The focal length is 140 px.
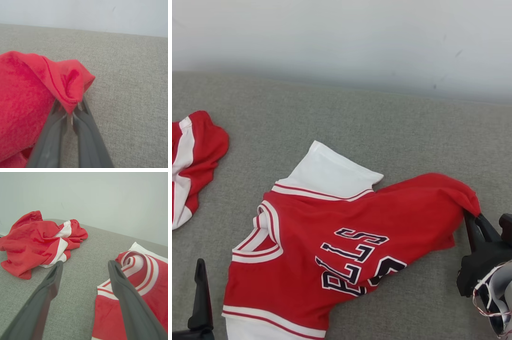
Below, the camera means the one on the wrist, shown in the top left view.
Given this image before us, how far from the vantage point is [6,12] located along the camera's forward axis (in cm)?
49.8

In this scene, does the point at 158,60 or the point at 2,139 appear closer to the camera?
the point at 2,139

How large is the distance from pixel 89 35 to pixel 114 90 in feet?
0.492

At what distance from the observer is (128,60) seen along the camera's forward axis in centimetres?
21.0

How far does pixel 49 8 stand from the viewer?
0.451 metres

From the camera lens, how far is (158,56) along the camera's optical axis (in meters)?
0.218

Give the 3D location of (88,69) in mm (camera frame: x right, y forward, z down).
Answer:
(7, 196, -20)

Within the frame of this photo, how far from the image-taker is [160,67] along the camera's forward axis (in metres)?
0.198

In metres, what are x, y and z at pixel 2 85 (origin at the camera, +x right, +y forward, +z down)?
(-0.060, 0.101, 0.001)

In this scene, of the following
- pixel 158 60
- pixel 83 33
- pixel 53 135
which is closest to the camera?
pixel 53 135

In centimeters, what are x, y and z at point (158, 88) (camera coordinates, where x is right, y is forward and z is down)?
(8.6, 16.9, 0.5)

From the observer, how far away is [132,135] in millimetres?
130

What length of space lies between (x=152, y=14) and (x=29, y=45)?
331 millimetres

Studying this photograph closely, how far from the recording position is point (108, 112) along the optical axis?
14.7 centimetres

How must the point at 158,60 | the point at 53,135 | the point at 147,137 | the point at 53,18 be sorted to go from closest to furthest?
the point at 53,135, the point at 147,137, the point at 158,60, the point at 53,18

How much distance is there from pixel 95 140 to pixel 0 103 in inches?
2.85

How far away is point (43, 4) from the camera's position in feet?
1.466

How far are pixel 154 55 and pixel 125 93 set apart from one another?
9.4cm

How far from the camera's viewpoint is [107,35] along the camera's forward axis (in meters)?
0.273

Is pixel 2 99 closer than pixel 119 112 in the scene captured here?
Yes

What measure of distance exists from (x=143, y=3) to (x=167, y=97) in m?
0.319

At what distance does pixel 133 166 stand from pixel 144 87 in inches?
3.54

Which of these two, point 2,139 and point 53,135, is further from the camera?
point 2,139
